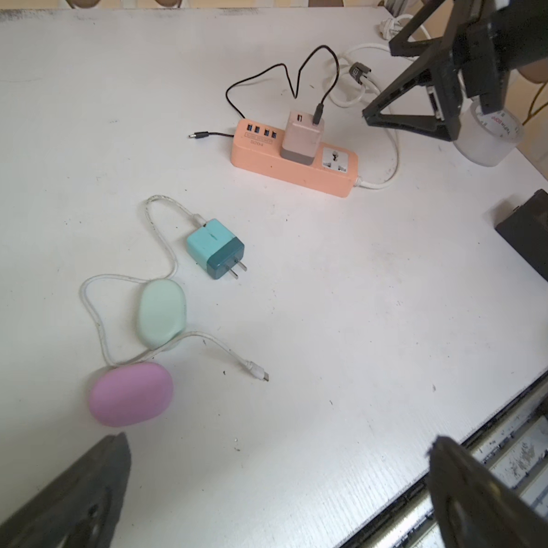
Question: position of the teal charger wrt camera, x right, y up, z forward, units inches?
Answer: (-2.3, 1.0, 11.8)

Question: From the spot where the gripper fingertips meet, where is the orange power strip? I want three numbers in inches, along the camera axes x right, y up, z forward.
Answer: (2.5, 6.5, 11.2)

